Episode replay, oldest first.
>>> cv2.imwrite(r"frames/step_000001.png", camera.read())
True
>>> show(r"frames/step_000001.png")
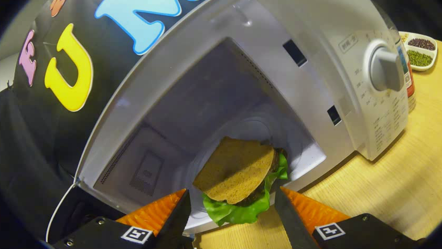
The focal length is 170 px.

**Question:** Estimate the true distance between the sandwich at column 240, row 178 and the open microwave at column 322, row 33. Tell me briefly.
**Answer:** 162 millimeters

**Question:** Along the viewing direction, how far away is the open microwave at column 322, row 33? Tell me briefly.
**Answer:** Somewhere near 75 millimeters.

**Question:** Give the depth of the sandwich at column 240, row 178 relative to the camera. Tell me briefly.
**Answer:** Roughly 169 millimeters from the viewpoint.

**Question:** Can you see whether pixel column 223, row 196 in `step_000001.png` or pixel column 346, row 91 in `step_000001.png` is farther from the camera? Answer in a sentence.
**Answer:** Pixel column 223, row 196 in `step_000001.png` is farther.

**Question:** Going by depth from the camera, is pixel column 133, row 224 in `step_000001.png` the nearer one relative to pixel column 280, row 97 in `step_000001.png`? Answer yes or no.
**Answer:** yes

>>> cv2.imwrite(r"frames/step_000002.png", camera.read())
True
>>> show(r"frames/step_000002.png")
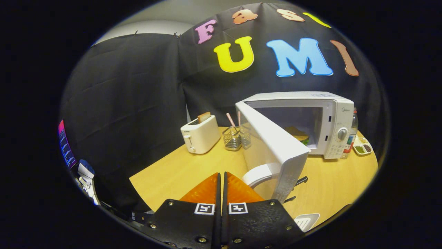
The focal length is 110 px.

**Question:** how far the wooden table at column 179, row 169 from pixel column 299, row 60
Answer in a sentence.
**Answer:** It comes to 890 millimeters.

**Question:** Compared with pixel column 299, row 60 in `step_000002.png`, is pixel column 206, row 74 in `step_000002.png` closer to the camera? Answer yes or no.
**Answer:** no

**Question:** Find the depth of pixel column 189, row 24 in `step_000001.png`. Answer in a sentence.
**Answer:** The depth is 96 millimeters.

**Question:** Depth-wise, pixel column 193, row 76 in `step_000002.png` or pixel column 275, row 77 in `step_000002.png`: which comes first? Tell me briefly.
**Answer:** Looks like pixel column 275, row 77 in `step_000002.png`.

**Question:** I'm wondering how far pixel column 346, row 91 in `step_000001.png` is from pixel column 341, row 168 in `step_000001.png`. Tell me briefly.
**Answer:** Close to 126 millimeters.

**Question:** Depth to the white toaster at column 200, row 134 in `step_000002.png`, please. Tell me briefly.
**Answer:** Roughly 492 millimeters from the viewpoint.

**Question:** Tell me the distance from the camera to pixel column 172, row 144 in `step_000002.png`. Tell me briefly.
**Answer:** 911 millimeters, roughly.

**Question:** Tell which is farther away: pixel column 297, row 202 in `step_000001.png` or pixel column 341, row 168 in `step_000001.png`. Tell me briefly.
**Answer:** Pixel column 341, row 168 in `step_000001.png`, I'd say.

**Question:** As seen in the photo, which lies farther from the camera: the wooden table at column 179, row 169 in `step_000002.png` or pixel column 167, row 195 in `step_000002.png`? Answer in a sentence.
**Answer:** My answer is the wooden table at column 179, row 169 in `step_000002.png`.

